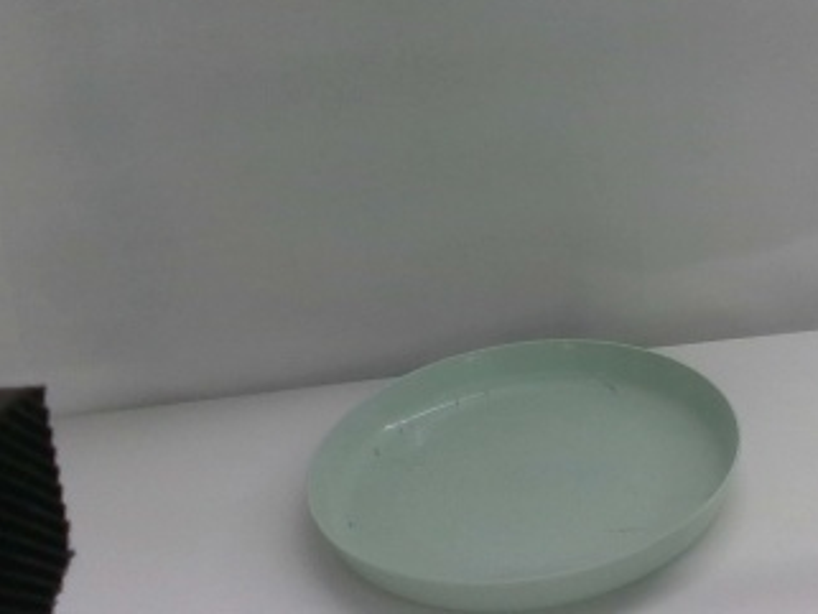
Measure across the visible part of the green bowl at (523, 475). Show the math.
Physical size ≈ 18.2 cm
Opposite edges: (312, 512), (737, 441)
Apparent size = √((737 − 312)² + (512 − 441)²) = 431 px
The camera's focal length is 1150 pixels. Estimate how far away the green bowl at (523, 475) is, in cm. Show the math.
Depth = focal length × physical size ÷ apparent size = 1150 × 18.2 ÷ 431 = 48.6 cm
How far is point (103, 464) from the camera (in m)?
0.574
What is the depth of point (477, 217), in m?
0.609
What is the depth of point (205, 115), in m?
0.585
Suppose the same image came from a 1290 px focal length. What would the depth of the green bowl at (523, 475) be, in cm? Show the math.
Depth = focal length × physical size ÷ apparent size = 1290 × 18.2 ÷ 431 = 54.5 cm
